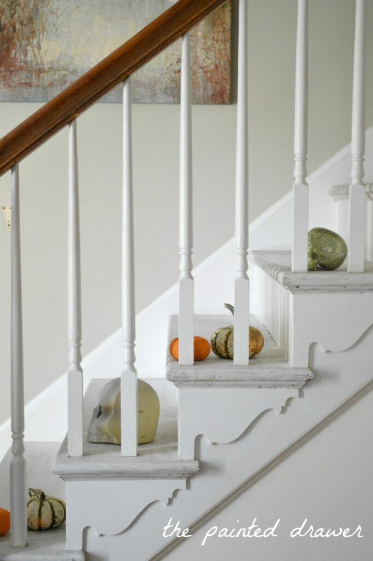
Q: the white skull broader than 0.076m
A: Yes.
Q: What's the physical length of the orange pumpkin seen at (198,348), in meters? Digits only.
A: 0.1
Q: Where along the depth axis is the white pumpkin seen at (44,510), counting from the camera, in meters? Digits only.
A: 1.9
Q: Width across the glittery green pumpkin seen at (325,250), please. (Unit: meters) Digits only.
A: 0.1
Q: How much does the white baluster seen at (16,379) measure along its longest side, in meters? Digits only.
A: 0.8
